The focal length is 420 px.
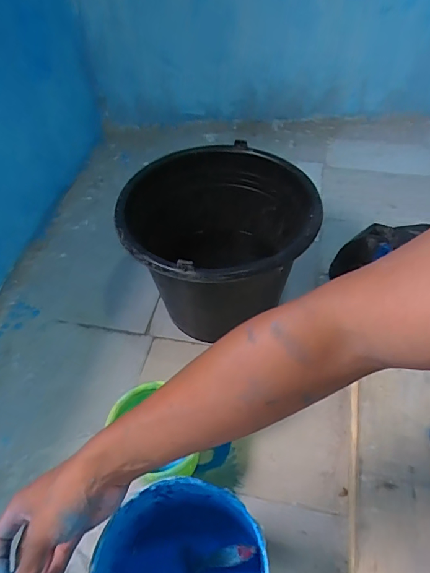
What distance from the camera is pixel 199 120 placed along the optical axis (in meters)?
1.30

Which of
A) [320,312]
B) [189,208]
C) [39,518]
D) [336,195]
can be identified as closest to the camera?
[320,312]

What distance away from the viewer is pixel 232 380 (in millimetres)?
317

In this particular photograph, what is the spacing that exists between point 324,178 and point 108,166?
0.62 meters

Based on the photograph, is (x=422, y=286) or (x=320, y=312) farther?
(x=320, y=312)

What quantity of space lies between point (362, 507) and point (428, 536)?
0.268 feet

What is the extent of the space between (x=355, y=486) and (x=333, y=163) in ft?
2.97

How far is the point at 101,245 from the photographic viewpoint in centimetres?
102.9

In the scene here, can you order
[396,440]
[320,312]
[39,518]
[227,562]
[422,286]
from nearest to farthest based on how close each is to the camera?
[422,286], [320,312], [39,518], [227,562], [396,440]

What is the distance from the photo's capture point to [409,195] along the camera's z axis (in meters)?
1.12

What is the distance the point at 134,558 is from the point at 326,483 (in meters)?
0.30

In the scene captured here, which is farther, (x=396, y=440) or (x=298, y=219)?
(x=298, y=219)

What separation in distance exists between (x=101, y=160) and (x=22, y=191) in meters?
0.35

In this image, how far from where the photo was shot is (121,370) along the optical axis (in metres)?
0.79

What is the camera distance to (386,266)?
0.937 feet

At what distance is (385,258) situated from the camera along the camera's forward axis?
295 mm

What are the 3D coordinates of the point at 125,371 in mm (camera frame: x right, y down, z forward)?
(-168, 160, 788)

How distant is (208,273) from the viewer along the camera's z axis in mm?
588

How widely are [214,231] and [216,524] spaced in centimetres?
55.8

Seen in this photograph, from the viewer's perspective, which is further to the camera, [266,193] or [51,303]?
[51,303]

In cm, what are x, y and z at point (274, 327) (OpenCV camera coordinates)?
(4.3, 2.9, 30.4)

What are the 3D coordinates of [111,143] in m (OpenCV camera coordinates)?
(-0.318, -0.437, 1.285)

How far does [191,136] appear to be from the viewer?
4.281 feet
